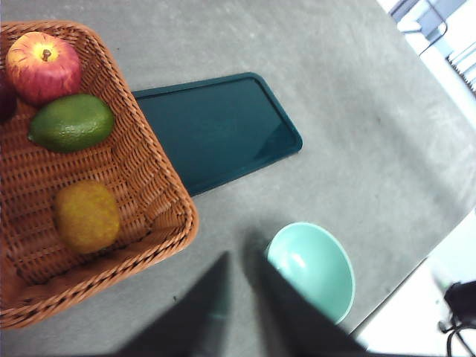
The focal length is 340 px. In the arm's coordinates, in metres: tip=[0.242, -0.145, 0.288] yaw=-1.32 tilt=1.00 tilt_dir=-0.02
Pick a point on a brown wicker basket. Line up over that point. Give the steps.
Brown wicker basket: at (160, 182)
Spot straight below the gripper: (137, 352)
Offset right in the picture: about -0.012 m, ignoring height (the point only appears right of the landing spot because of the viewpoint)
Offset up in the picture: about 0.155 m
Picture right, in the arm's axes = (cos(yaw), sin(yaw)) = (cos(-1.32), sin(-1.32)) = (0.248, -0.969)
Picture up, in the arm's axes = (-sin(yaw), cos(yaw)) = (0.969, 0.248)
Move = offset right * picture right + offset up * picture up = -0.012 * (0.248, -0.969) + 0.155 * (0.969, 0.248) = (0.147, 0.050) m
New position = tip + move = (0.242, -0.145) + (0.147, 0.050) = (0.389, -0.095) m
Distance to move = sqrt(0.147^2 + 0.050^2) = 0.155 m
Lined up before the move (within 0.02 m)? 0.155 >= 0.02, so no
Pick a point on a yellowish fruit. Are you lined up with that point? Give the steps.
Yellowish fruit: at (88, 216)
Spot straight below the gripper: (137, 352)
Offset right in the picture: about -0.071 m
Offset up in the picture: about 0.102 m
Picture right, in the arm's axes = (cos(yaw), sin(yaw)) = (cos(-1.32), sin(-1.32)) = (0.248, -0.969)
Picture up, in the arm's axes = (-sin(yaw), cos(yaw)) = (0.969, 0.248)
Move = offset right * picture right + offset up * picture up = -0.071 * (0.248, -0.969) + 0.102 * (0.969, 0.248) = (0.081, 0.094) m
New position = tip + move = (0.242, -0.145) + (0.081, 0.094) = (0.323, -0.051) m
Distance to move = sqrt(0.081^2 + 0.094^2) = 0.124 m
Lined up (within 0.02 m)? 0.124 >= 0.02, so no
